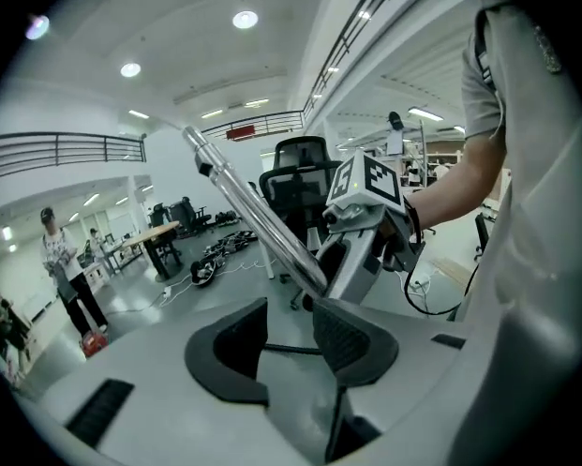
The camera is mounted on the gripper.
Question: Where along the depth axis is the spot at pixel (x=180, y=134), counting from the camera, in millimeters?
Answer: ~3135 mm

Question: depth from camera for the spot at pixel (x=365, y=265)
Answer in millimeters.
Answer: ~136 mm

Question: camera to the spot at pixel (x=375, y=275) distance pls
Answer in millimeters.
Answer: ~139 mm

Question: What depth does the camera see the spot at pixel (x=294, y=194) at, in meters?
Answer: ~0.798 m

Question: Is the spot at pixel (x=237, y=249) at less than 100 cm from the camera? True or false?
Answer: false

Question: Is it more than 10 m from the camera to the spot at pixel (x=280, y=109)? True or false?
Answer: false

